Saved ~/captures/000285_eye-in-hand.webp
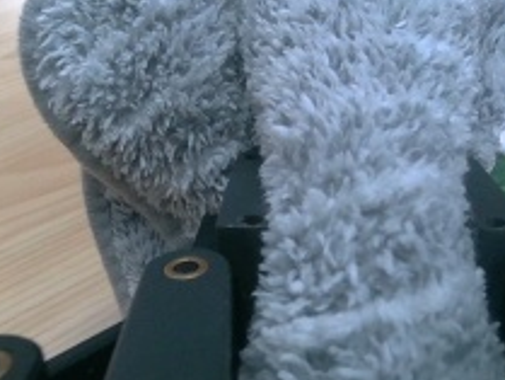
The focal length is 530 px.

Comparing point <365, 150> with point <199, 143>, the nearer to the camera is point <365, 150>.
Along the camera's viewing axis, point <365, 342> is 0.061 m out.
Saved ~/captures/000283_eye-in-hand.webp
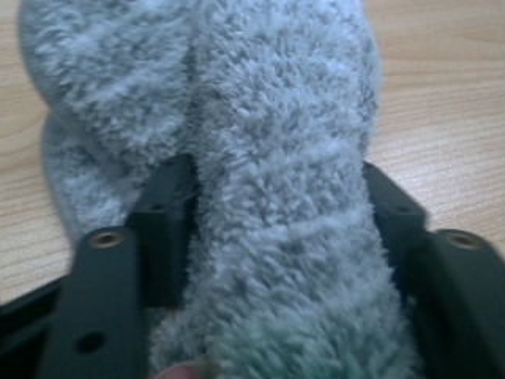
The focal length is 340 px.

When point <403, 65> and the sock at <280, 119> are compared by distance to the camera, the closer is the sock at <280, 119>.
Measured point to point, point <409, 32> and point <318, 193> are 0.135 m apart.
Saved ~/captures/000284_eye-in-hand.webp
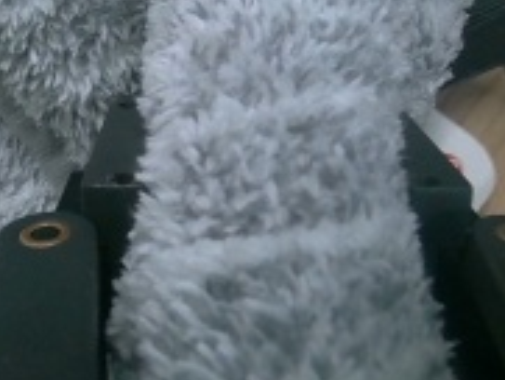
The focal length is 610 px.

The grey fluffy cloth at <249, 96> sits 0.076 m from the camera.
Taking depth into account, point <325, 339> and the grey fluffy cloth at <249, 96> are 0.031 m apart.
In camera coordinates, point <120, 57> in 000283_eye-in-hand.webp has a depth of 0.096 m.
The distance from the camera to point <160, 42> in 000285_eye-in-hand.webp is 0.098 m.
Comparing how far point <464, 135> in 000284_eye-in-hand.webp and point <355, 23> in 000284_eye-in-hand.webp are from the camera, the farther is point <464, 135> in 000284_eye-in-hand.webp.
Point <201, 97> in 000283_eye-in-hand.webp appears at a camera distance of 0.090 m.
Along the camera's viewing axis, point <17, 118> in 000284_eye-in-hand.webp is 0.104 m out.
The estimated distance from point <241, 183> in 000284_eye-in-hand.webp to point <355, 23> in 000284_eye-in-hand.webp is 0.028 m.
